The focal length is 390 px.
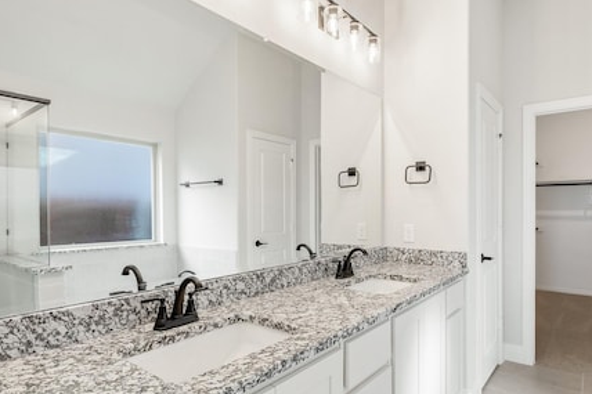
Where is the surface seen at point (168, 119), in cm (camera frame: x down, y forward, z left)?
(-28, 147, 46)

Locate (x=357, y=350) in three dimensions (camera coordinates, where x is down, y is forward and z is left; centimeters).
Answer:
(55, 140, -23)

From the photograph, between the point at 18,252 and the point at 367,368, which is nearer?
the point at 18,252

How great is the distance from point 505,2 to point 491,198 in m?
1.80

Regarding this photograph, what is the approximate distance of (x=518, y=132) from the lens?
3.20 m

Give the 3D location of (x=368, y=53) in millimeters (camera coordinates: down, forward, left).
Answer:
(-959, 2626, -491)

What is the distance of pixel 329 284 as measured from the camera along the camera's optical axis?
207cm

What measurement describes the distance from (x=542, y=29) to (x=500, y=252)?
6.09 ft

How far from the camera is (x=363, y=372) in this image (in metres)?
1.44

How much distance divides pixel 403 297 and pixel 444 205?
3.41 ft

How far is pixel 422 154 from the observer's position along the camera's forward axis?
104 inches

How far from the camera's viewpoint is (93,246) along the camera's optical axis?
1.29 meters

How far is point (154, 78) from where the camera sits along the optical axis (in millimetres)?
1450

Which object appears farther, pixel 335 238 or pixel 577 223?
pixel 577 223

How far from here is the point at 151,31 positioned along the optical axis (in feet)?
4.82

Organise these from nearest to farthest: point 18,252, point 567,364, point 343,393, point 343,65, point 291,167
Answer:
point 18,252, point 343,393, point 291,167, point 343,65, point 567,364

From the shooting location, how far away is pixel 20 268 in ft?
3.71

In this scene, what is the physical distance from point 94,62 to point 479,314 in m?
2.58

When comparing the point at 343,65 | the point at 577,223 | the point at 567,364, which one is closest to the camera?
the point at 343,65

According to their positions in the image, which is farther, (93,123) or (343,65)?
(343,65)

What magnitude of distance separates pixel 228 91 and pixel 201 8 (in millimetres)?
332

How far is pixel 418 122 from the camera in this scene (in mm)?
2678

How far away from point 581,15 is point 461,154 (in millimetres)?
1708
